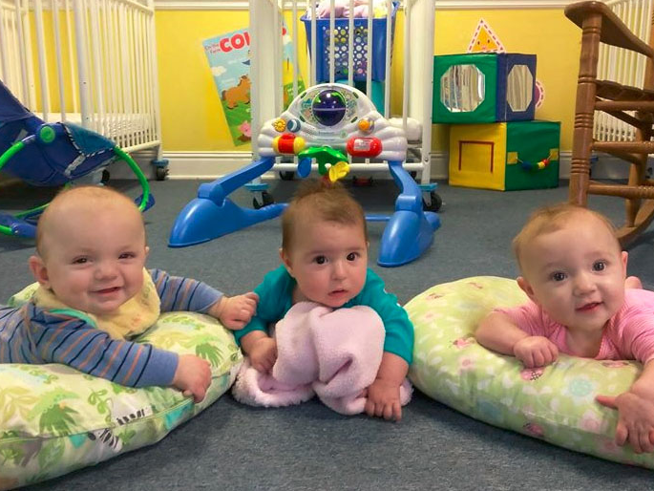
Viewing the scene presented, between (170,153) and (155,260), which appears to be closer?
(155,260)

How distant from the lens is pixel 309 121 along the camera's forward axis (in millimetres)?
2179

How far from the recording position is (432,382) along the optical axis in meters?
0.89

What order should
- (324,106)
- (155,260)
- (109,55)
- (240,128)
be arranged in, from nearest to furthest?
(155,260)
(324,106)
(109,55)
(240,128)

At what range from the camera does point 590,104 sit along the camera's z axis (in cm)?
149

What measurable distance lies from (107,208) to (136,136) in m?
2.24

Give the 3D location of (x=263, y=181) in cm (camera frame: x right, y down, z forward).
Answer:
(-30, -30, 318)

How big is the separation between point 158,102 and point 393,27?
1189mm

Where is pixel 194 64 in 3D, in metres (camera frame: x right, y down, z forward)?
(-0.61, -0.83, 3.18)

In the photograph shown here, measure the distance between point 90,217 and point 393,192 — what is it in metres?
2.23

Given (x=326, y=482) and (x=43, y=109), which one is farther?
(x=43, y=109)

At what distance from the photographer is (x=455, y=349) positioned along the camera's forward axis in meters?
0.90

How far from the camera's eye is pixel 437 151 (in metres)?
3.26

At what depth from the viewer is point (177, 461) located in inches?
30.3

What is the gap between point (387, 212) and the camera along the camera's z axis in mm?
2430

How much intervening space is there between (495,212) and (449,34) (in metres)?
1.11

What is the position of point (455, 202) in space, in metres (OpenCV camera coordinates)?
(0.49, -0.16, 2.61)

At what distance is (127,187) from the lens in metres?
3.04

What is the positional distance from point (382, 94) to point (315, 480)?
230 cm

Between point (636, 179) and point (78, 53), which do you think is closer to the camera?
point (636, 179)

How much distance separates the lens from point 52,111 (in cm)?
319

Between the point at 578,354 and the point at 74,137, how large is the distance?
154cm

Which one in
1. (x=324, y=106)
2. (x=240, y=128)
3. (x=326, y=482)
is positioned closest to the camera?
(x=326, y=482)
